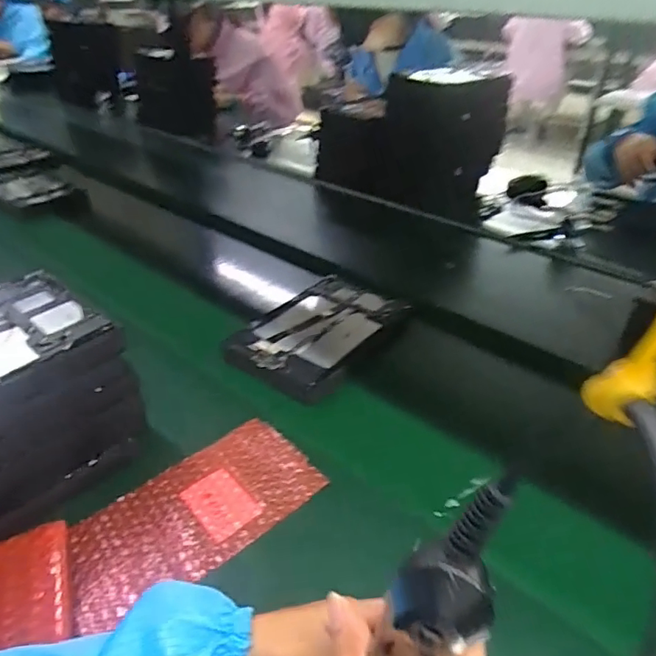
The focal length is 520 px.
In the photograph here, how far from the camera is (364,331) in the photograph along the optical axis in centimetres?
69.3

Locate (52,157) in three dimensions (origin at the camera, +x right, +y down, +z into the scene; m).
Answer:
(-0.753, -0.465, 1.412)

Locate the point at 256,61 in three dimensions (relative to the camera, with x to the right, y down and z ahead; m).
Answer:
(-0.256, -0.952, 1.865)

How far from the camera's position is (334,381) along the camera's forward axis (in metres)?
0.617

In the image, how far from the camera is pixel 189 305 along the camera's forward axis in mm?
790

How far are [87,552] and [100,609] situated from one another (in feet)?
0.185

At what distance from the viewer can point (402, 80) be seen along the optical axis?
1024 mm

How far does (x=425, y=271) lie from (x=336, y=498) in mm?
472

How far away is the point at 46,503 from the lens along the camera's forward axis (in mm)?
474

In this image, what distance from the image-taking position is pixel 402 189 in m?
1.323

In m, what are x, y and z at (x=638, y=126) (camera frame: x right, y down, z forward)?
(0.692, -0.449, 1.178)

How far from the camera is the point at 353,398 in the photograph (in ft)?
2.000

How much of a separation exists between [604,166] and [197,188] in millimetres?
967

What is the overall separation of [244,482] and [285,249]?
520mm

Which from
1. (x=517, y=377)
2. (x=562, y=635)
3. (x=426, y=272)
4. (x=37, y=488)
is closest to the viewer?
(x=562, y=635)

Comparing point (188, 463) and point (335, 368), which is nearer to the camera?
point (188, 463)

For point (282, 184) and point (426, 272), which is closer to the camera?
point (426, 272)

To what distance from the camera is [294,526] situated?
58.8 centimetres

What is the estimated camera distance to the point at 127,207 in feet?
3.634

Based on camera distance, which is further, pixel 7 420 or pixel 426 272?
pixel 426 272

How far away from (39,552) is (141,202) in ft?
2.849

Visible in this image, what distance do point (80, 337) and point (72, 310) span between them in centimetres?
4.8

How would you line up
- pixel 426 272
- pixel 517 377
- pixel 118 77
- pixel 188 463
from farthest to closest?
pixel 118 77 > pixel 426 272 > pixel 517 377 > pixel 188 463
